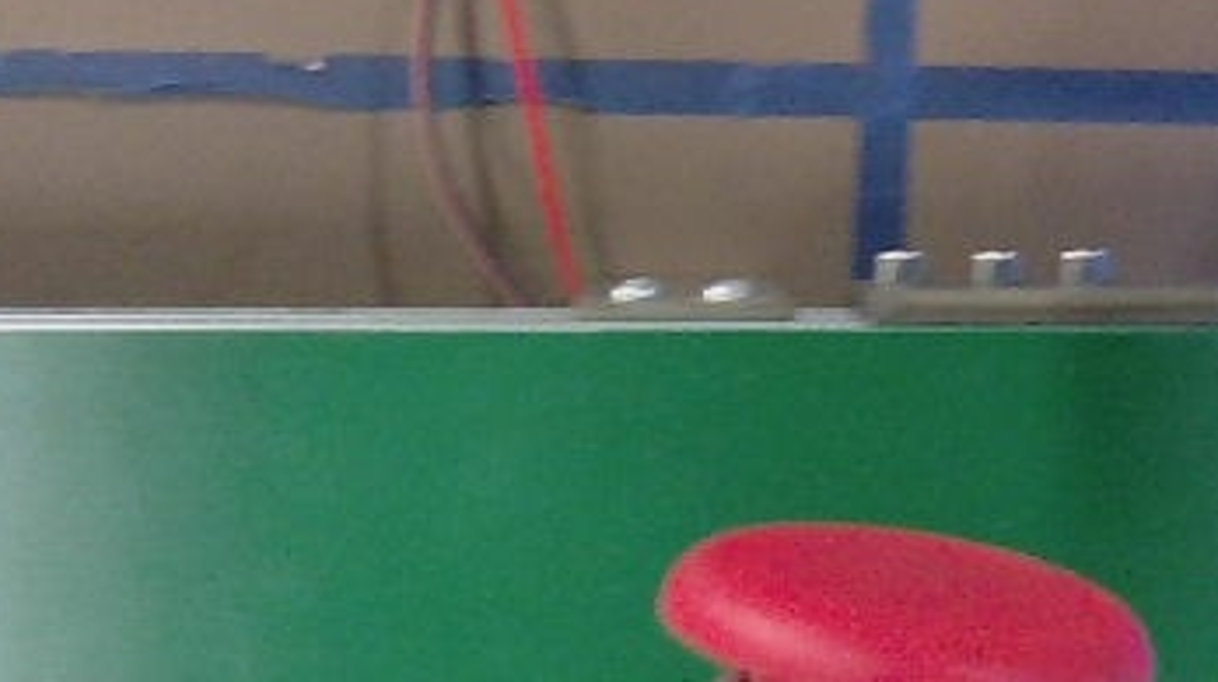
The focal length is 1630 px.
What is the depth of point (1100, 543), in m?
0.256
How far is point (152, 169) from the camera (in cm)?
30.4
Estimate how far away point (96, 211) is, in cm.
30.5
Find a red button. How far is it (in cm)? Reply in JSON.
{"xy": [873, 638], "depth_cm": 13.3}
